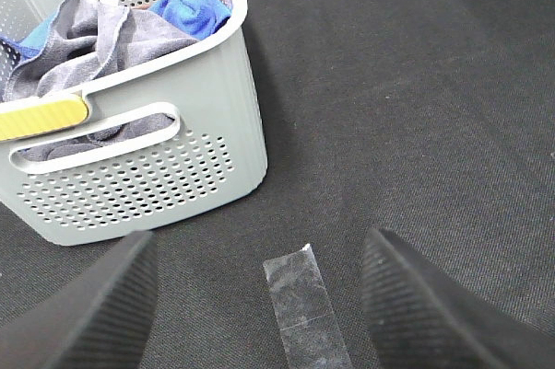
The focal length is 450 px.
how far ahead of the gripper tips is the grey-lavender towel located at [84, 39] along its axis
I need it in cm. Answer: 37.5
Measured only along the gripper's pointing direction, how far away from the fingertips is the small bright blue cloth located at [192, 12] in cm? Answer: 42.8
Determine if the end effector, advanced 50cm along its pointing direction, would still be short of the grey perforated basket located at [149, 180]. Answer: No.
